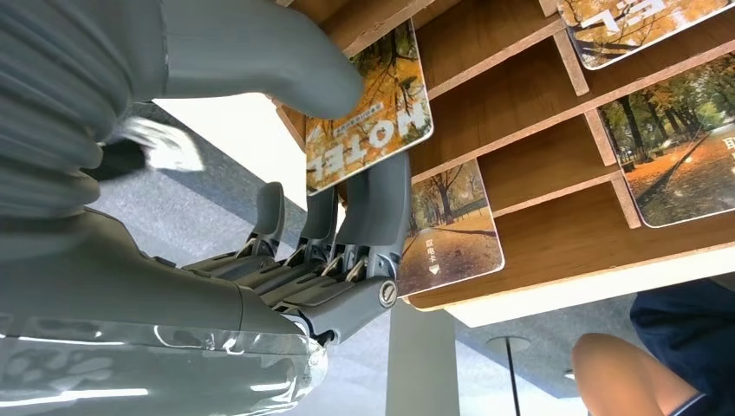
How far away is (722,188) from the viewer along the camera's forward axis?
0.389ft

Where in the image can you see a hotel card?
(367,107)

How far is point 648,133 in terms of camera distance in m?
0.13

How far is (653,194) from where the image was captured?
0.13 meters

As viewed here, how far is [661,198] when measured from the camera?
0.13 m
